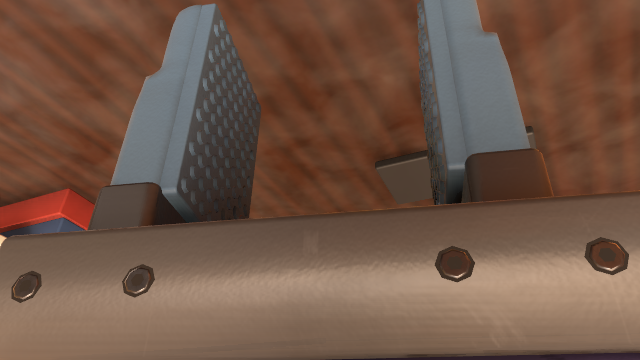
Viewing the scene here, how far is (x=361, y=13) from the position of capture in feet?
0.94

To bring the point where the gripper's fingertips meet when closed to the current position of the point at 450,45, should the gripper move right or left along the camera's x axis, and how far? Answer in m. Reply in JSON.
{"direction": "right", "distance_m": 0.022}

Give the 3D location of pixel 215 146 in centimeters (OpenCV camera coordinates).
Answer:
(-2.2, -0.7, 10.7)

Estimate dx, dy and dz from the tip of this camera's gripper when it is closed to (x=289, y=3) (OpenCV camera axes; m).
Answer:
(-0.020, -0.067, 0.156)

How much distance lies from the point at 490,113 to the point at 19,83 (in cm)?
35.8

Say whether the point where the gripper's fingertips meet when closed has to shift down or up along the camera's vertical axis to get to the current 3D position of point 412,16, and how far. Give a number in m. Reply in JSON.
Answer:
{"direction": "up", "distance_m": 0.061}

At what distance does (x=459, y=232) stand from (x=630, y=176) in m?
0.41

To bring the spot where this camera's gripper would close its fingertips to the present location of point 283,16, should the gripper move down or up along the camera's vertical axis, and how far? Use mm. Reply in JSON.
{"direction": "up", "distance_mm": 62}

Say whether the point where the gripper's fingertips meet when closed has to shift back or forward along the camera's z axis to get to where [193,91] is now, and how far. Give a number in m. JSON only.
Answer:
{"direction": "back", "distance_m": 0.027}

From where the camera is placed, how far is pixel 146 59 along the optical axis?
1.057ft

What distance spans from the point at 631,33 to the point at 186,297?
316 mm

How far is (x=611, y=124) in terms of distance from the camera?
35.5 centimetres

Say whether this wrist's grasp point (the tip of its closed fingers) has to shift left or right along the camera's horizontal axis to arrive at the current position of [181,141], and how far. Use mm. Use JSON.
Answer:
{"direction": "left", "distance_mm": 28}

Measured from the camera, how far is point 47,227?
44.2cm

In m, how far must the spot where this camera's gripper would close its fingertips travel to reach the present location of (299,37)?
0.18

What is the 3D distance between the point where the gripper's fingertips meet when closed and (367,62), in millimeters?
196

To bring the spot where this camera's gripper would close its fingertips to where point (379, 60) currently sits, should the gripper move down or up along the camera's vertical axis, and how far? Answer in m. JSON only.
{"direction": "up", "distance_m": 0.042}

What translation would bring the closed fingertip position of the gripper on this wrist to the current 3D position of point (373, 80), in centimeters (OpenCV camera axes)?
(3.3, -3.3, 20.2)

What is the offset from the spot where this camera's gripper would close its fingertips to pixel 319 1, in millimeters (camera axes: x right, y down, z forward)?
(-2, -68, 154)

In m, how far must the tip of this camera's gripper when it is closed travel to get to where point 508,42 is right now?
0.21
